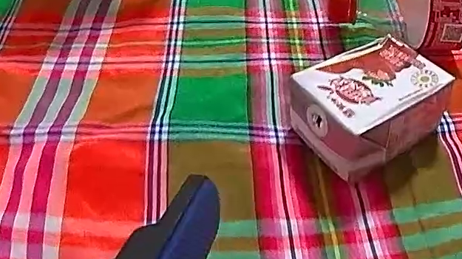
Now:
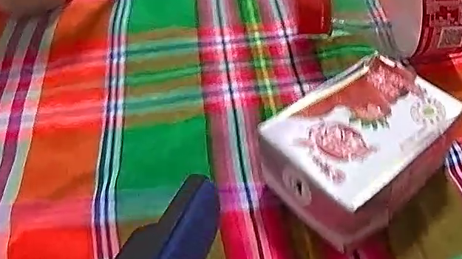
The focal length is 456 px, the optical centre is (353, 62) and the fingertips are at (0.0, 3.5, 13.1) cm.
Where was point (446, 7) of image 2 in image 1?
[449, 7]
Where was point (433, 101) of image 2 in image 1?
[429, 72]
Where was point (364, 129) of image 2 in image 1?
[373, 85]
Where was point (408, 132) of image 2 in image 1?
[407, 91]
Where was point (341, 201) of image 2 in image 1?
[349, 129]
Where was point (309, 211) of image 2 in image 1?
[323, 142]
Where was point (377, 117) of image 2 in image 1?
[384, 79]
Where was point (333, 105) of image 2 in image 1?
[351, 67]
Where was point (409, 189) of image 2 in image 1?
[404, 138]
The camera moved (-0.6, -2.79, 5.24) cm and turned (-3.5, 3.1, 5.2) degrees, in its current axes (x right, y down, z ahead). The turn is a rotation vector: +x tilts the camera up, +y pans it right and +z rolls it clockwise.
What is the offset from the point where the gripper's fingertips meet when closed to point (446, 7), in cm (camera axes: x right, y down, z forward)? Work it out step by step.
Same point in image 1: (449, 7)
Lens distortion: small
Without the rotation = (449, 7) rotated by (3.5, -3.1, -5.2) degrees = (418, -28)
Shift in y = -28 − 7 = -35 px
Pixels from centre = -28 − 62 = -90 px
Depth = (focal length × move down − pixels from centre × move ahead) ÷ shift = (456 × (-2.79) − (-90) × 5.24) ÷ (-35) = (-1272.24 − (-471.6)) ÷ (-35) = -800.64 ÷ (-35) = 22.9 cm
Right of the camera = (x − centre x) × depth ÷ focal length = (446 − 353) × 22.9 ÷ 456 = 4.7 cm
Down from the camera = (y − centre y) × depth ÷ focal length = (7 − 62) × 22.9 ÷ 456 = -2.8 cm
From the fingertips = (right, down, depth) − fingertips = (4.7, -2.8, 22.9) − (0.0, 3.5, 13.1) = (4.7, -6.3, 9.8) cm
Between the fingers? no
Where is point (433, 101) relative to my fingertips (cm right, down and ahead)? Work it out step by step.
Same point in image 1: (429, 72)
Lens distortion: small
Without the rotation = (429, 72) rotated by (3.5, -3.1, -5.2) degrees = (403, 38)
Shift in y = 38 − 101 = -63 px
Pixels from centre = 38 − 62 = -24 px
Depth = (focal length × move down − pixels from centre × move ahead) ÷ shift = (456 × (-2.79) − (-24) × 5.24) ÷ (-63) = (-1272.24 − (-125.76)) ÷ (-63) = -1146.48 ÷ (-63) = 18.2 cm
Right of the camera = (x − centre x) × depth ÷ focal length = (433 − 353) × 18.2 ÷ 456 = 3.2 cm
Down from the camera = (y − centre y) × depth ÷ focal length = (101 − 62) × 18.2 ÷ 456 = 1.6 cm
From the fingertips = (right, down, depth) − fingertips = (3.2, 1.6, 18.2) − (0.0, 3.5, 13.1) = (3.2, -1.9, 5.1) cm
Between the fingers? no
